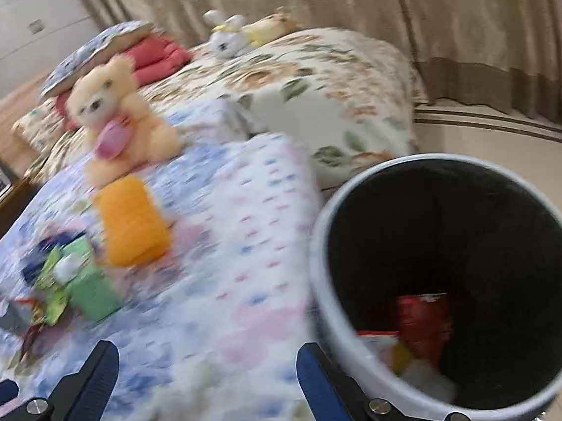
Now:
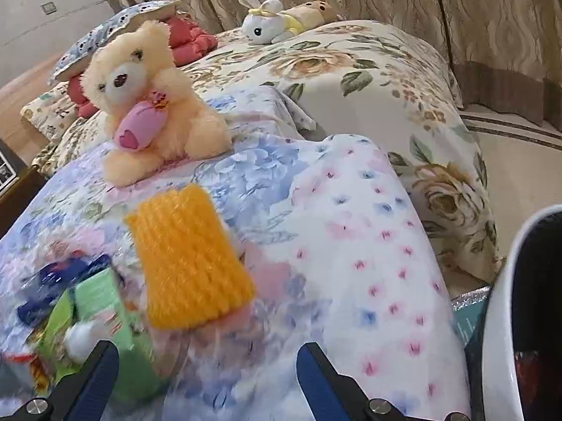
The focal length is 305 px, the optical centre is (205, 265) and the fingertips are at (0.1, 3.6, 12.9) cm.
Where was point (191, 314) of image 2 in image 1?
[130, 252]
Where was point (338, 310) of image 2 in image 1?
[226, 247]
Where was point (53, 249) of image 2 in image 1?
[48, 230]
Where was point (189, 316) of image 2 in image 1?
[128, 254]
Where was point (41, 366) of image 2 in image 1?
[38, 302]
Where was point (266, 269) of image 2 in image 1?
[187, 229]
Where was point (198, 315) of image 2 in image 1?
[134, 253]
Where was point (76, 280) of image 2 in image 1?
[63, 244]
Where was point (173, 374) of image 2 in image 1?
[124, 300]
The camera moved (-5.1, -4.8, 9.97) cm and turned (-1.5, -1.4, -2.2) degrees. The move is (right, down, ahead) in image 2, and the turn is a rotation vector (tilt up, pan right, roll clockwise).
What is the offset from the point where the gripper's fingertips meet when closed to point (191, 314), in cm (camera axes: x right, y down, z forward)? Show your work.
Match in image 1: (130, 252)
Lens distortion: small
With the camera's turn undone = (130, 252) rotated by (1.5, 1.4, 2.2) degrees = (138, 241)
Parallax in y = 241 - 314 = -73 px
Pixels from centre = 241 - 265 = -24 px
Depth = (focal length × move down - pixels from centre × move ahead) / parallax = (305 × (-4.8) - (-24) × 9.97) / (-73) = (-1464 - (-239.28)) / (-73) = -1224.72 / (-73) = 16.8 cm
Right of the camera = (x - centre x) × depth / focal length = (191 - 205) × 16.8 / 305 = -0.8 cm
Down from the camera = (y - centre y) × depth / focal length = (314 - 265) × 16.8 / 305 = 2.7 cm
Offset = (right, down, depth) - fingertips = (-0.8, 2.7, 16.8) - (0.1, 3.6, 12.9) = (-0.9, -0.9, 3.9) cm
Would closing now pinch that exact spot? no
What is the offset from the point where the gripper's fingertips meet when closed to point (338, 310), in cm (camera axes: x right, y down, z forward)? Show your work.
Match in image 1: (226, 247)
Lens distortion: too large to triangulate
Depth by eye ≈ 16.3 cm
Right of the camera ≈ 7.7 cm
Down from the camera ≈ 2.6 cm
Offset = (right, down, depth) - fingertips = (7.7, 2.6, 16.3) - (0.1, 3.6, 12.9) = (7.6, -1.0, 3.4) cm
Would closing now pinch that exact spot? no
